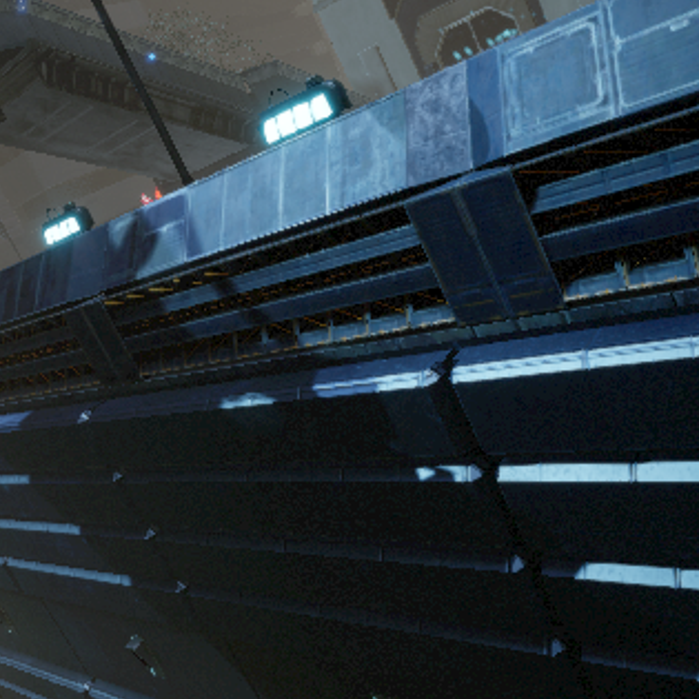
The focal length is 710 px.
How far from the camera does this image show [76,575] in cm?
1307

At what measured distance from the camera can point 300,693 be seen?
423 inches

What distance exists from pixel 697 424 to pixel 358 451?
3.17m

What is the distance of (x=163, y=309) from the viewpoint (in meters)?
8.46

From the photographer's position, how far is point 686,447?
4.80 m

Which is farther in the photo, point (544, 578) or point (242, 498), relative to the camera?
point (242, 498)

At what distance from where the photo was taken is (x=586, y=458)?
5563mm

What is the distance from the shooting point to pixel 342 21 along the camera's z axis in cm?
2643

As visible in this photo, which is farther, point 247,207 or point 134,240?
point 134,240

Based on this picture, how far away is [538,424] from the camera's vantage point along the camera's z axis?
5460 millimetres

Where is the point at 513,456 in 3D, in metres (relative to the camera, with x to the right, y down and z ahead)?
(1.35, 0.83, 5.90)

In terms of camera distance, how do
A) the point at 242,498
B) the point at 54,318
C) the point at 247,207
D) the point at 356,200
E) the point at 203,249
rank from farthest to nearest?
the point at 54,318
the point at 242,498
the point at 203,249
the point at 247,207
the point at 356,200

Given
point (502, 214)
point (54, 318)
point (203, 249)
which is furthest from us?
point (54, 318)

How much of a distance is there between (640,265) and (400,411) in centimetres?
241

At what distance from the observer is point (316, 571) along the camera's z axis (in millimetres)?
8448

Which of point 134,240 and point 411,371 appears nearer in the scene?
point 411,371

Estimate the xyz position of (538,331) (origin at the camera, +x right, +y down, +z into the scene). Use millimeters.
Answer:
(1490, -159, 5525)

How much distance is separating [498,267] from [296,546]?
451 cm

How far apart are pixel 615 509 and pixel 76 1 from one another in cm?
4164

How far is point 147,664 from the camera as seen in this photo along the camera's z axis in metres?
13.5

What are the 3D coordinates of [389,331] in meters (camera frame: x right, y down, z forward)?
(0.38, -0.19, 6.47)

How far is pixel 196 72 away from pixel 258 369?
12.5m

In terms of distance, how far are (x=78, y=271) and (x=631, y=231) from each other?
25.0 feet
